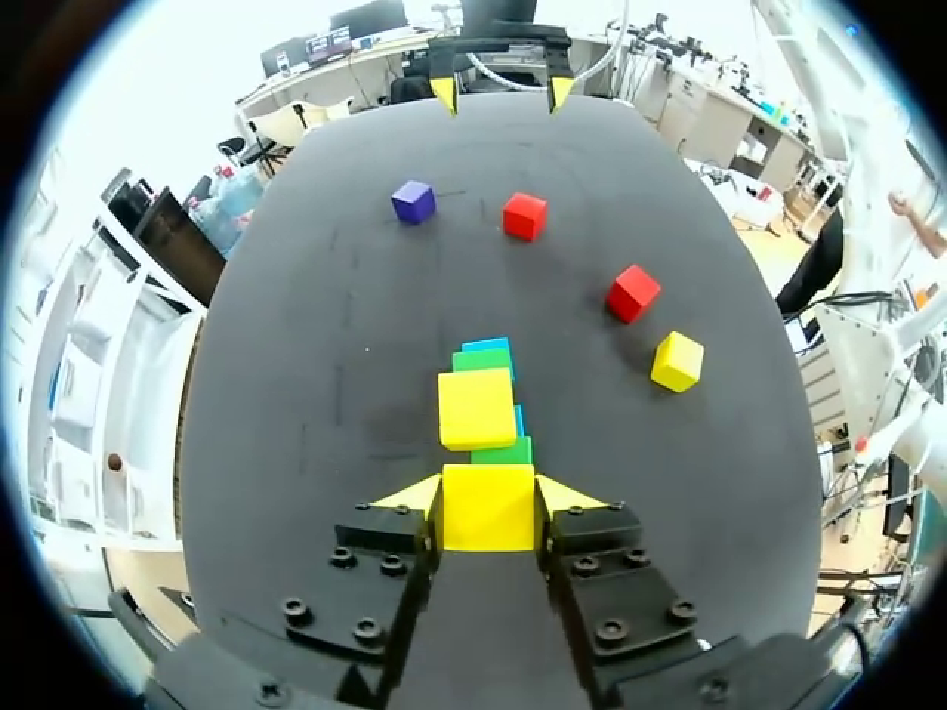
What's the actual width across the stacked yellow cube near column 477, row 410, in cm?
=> roughly 3 cm
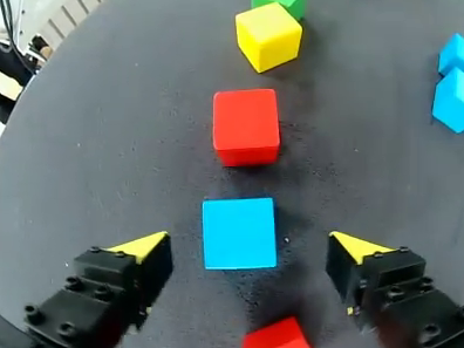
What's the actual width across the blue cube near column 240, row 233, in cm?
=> roughly 3 cm
